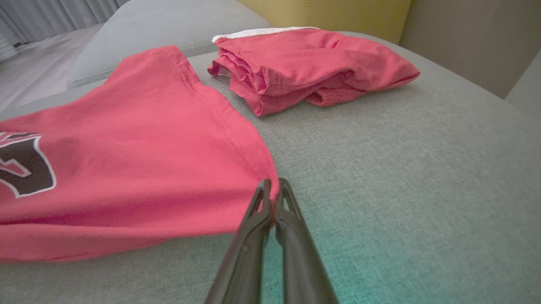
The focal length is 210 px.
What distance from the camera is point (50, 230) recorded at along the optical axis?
109mm

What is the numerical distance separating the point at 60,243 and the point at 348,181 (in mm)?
181

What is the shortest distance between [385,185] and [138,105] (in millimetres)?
224

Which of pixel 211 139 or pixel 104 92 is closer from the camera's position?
pixel 211 139

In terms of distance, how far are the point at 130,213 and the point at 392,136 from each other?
20.1 cm

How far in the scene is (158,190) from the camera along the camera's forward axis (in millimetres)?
124

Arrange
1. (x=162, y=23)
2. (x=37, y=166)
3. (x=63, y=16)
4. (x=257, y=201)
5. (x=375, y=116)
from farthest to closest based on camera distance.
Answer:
(x=63, y=16) > (x=162, y=23) > (x=375, y=116) > (x=37, y=166) > (x=257, y=201)

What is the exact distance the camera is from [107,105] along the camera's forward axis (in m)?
0.197

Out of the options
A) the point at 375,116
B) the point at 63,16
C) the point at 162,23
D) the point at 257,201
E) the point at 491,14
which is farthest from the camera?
the point at 63,16

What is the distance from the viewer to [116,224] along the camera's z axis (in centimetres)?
12.5

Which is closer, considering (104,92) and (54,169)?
(54,169)

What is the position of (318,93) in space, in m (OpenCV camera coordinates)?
(0.045, -0.072, 0.197)

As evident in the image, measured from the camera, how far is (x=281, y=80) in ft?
0.558

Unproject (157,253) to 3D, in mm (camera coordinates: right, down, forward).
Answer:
(-72, 53, 131)

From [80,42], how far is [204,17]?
8.109ft

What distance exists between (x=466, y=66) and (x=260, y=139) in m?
0.580

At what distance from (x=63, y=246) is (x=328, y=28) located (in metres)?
0.586

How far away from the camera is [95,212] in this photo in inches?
4.85

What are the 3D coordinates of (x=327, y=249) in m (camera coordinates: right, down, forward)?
(0.033, 0.046, 0.120)

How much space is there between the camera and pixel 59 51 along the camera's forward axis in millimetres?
1925

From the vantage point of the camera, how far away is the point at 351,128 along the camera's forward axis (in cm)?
18.2

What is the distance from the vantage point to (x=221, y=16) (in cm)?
56.2
